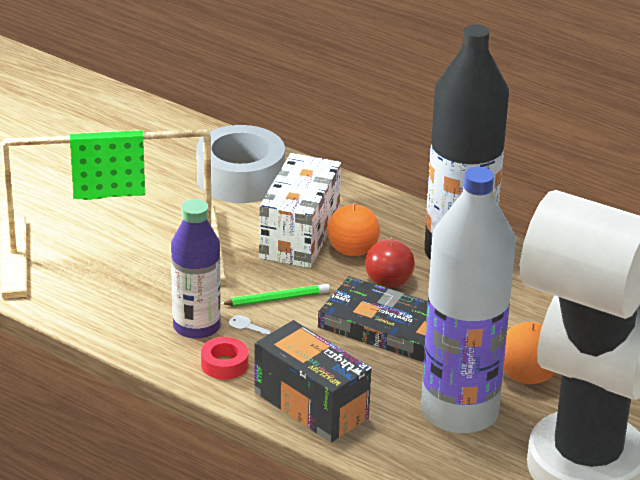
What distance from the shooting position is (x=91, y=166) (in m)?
2.308

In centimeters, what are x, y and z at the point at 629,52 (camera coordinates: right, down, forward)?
(69.6, -42.1, 434.9)

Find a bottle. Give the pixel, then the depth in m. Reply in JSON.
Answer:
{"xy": [468, 309], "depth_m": 2.036}

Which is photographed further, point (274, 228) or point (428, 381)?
point (274, 228)

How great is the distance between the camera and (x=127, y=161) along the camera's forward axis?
2312 millimetres

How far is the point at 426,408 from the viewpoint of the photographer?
2.144 metres

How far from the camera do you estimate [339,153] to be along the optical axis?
3.972 m

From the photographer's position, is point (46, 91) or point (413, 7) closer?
point (46, 91)

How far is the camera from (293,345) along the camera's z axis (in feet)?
7.011

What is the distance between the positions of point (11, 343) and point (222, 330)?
1.235m

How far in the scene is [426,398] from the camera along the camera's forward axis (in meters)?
2.138

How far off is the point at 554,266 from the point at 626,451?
1.093ft

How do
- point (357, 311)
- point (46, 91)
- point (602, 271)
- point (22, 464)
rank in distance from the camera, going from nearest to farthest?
point (602, 271) < point (357, 311) < point (46, 91) < point (22, 464)

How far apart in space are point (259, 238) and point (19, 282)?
29.7cm

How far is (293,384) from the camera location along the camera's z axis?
83.45 inches

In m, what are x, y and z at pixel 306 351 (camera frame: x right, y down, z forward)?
(-0.015, 0.123, 2.129)

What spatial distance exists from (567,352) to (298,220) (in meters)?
0.495

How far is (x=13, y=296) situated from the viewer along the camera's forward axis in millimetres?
2315
